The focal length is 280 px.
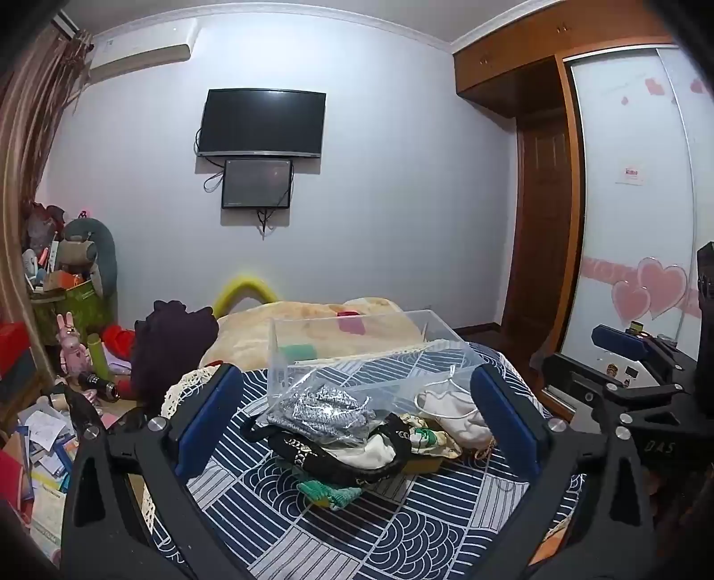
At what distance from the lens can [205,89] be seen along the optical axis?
115.0 cm

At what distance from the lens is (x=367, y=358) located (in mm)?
432

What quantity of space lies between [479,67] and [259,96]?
62.32 inches

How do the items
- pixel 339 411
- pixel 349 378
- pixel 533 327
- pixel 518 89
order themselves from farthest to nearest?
1. pixel 533 327
2. pixel 518 89
3. pixel 349 378
4. pixel 339 411

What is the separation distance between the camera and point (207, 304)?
4.992ft

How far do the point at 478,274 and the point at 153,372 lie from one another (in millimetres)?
2301

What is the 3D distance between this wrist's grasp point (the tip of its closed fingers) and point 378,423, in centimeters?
12.0

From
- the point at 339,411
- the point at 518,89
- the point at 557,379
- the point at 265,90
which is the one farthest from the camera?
the point at 518,89

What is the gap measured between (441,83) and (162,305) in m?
2.314

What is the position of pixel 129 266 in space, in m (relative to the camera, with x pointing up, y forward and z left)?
(0.141, 1.264, 1.413)

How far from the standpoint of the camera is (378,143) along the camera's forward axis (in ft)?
5.339

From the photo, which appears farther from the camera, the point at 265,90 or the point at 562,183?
the point at 562,183

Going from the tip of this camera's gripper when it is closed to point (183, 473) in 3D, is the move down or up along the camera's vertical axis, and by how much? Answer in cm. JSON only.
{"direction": "down", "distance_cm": 2.1}

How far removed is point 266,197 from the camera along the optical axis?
1425 mm

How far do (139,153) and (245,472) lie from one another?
1809 mm

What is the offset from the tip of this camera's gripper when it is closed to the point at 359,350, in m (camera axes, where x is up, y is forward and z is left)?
(-0.065, 0.306, -0.004)

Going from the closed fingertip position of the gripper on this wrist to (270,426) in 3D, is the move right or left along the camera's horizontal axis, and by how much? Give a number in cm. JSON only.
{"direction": "left", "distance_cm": 7.5}

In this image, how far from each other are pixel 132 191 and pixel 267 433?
68.81 inches

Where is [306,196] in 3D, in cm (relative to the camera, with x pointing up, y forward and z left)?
(55.5, 156.9, 30.8)

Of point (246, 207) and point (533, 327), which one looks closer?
point (246, 207)

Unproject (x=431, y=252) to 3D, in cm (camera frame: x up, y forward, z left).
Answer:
(27.0, 197.0, -54.5)

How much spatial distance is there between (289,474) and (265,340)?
52.0cm

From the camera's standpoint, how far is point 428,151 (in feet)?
5.766

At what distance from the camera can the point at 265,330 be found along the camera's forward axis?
0.767 metres

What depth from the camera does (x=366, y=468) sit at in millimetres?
183

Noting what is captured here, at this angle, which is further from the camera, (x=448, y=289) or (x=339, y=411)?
(x=448, y=289)

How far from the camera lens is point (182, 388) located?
1.031ft
